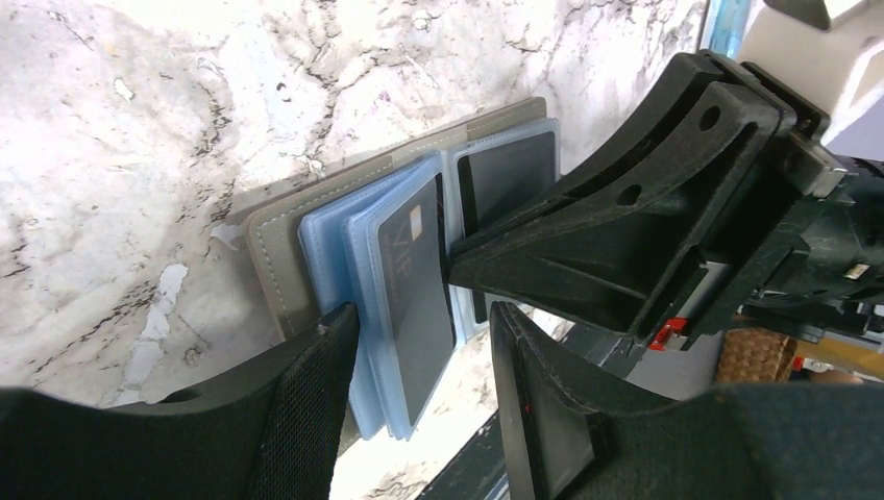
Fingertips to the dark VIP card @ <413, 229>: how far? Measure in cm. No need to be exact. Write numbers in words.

three centimetres

